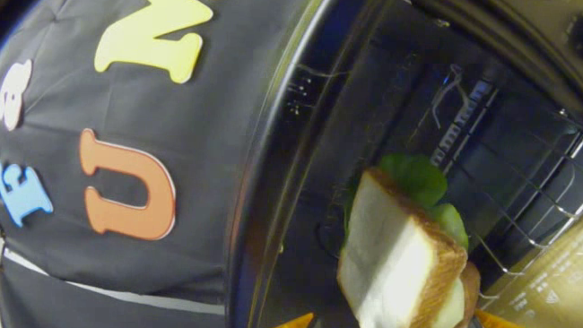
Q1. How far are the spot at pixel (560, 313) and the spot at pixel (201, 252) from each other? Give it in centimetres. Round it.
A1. Approximately 79 centimetres.

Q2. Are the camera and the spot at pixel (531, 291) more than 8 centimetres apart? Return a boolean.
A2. True

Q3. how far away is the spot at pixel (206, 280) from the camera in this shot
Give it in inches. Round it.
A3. About 31 inches.

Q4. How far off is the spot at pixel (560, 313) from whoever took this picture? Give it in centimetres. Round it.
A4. I'd estimate 11 centimetres.

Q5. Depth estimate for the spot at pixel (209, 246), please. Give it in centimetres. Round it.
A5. 73 centimetres, roughly.

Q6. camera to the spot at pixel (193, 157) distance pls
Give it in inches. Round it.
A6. Around 25 inches.

